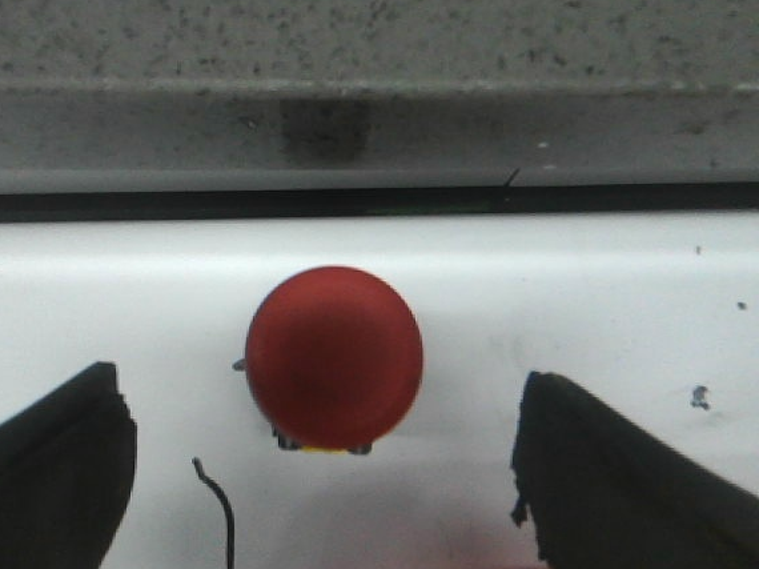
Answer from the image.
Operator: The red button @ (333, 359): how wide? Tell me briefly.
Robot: Probably around 3.9 cm.
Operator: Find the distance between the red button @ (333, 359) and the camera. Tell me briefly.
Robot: Somewhere near 13.7 cm.
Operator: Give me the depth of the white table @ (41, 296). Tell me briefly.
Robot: Close to 21.5 cm.
